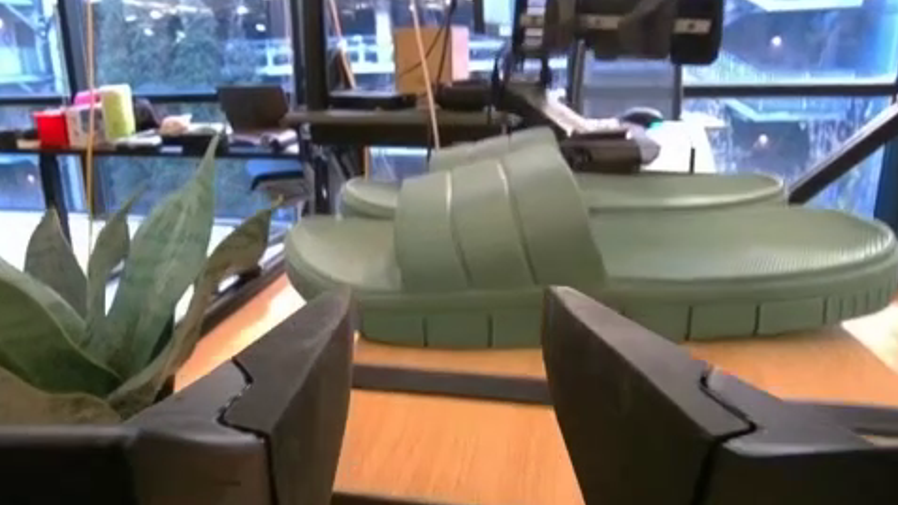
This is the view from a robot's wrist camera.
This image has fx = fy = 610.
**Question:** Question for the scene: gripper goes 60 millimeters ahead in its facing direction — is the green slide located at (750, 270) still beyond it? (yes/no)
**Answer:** Yes

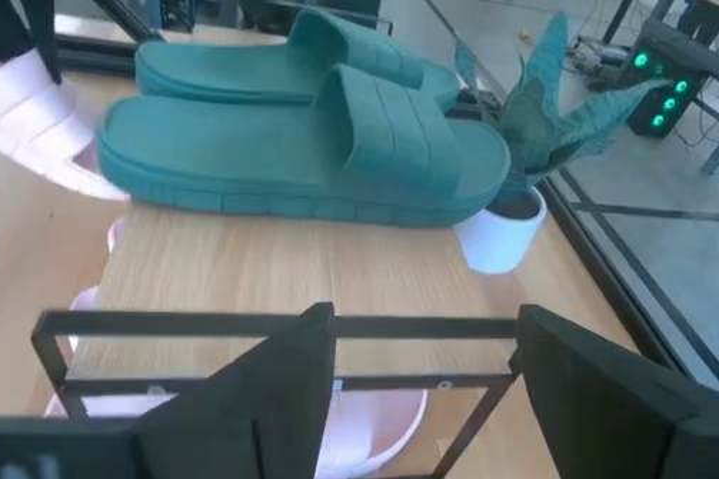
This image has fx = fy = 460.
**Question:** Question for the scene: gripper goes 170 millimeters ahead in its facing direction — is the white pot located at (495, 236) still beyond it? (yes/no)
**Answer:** Yes

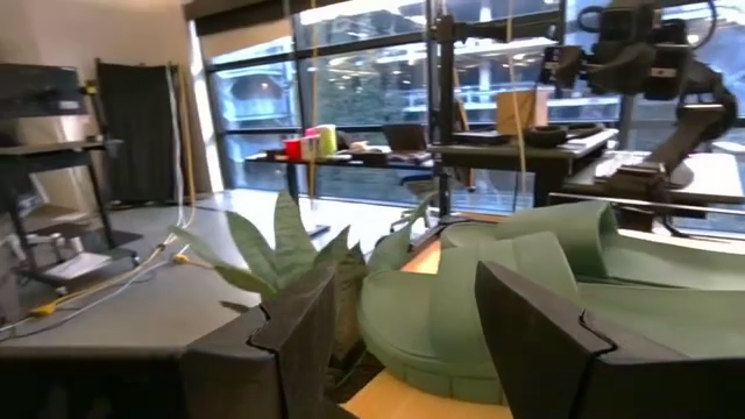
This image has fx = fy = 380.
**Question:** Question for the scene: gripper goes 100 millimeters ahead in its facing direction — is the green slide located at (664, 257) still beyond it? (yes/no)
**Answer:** Yes

